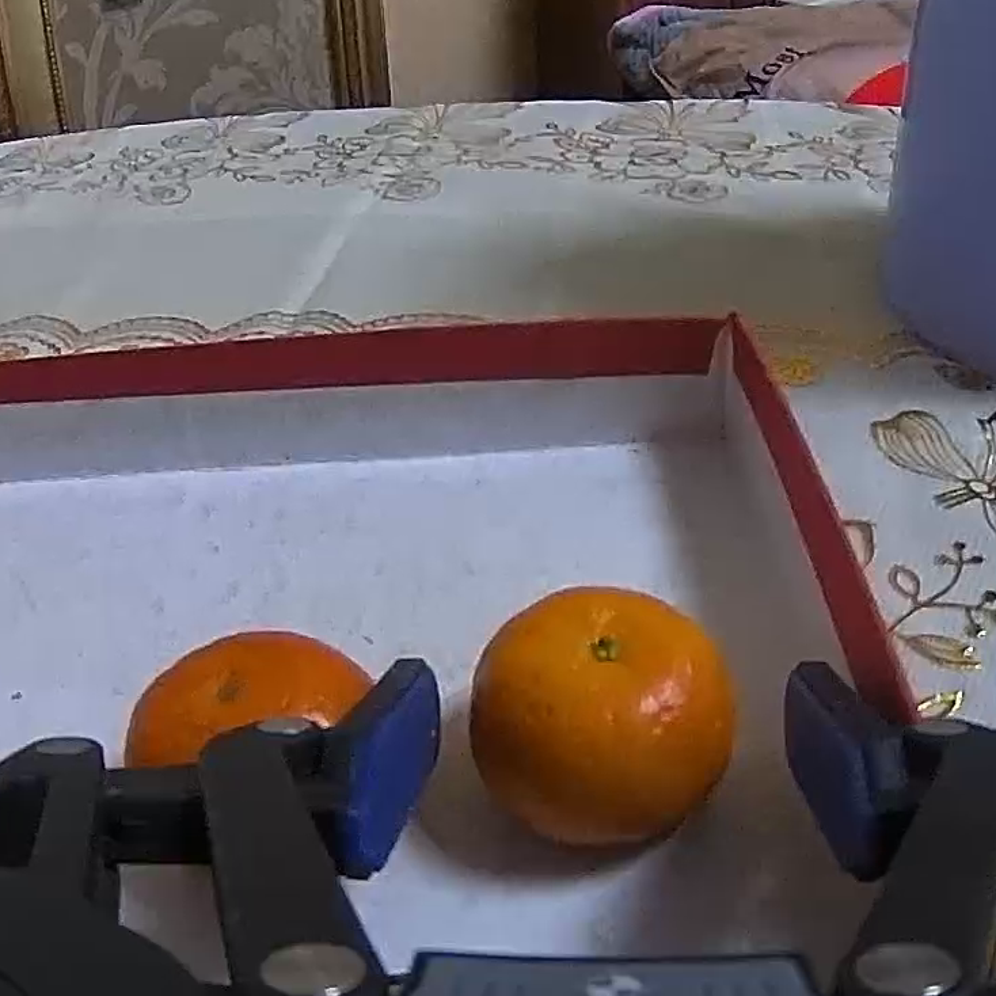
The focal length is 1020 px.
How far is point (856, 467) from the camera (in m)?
0.25
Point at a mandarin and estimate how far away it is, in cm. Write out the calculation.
Position in the image: (603, 715)
Edge pixels: (468, 720), (736, 720)
Size in pixels = 736 - 468 = 268 px
Actual size ~ 4.2 cm
Depth = focal length * actual size / size in pixels = 1020 * 4.2 / 268 = 16.0 cm
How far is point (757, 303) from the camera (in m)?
0.33
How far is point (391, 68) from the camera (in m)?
1.06
